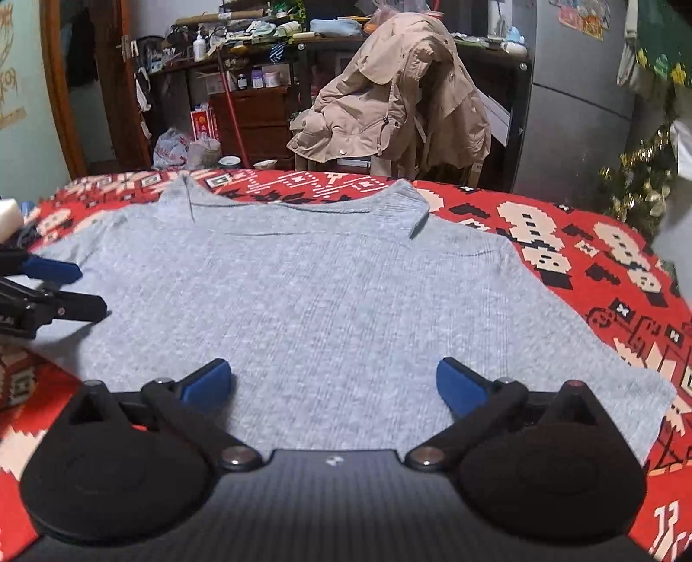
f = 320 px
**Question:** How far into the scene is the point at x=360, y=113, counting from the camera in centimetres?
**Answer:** Approximately 77.1 centimeters

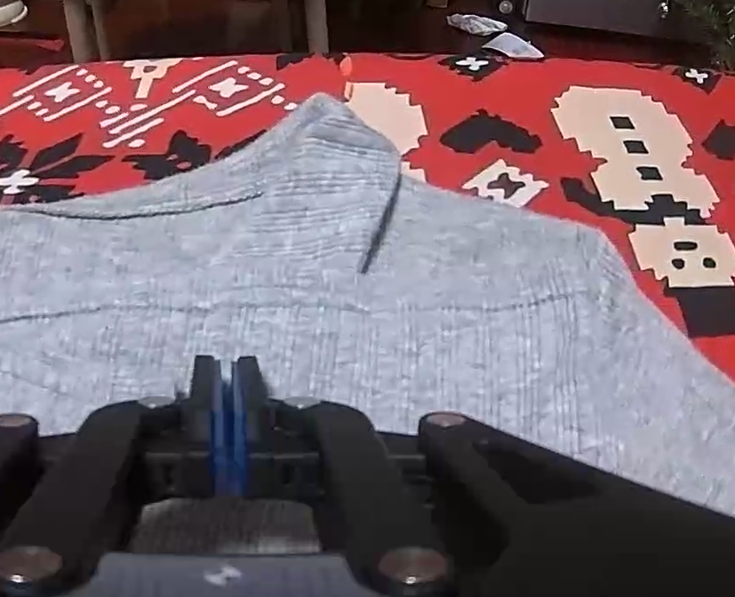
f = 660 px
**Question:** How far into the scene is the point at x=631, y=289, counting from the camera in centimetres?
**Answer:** Approximately 20.2 centimeters

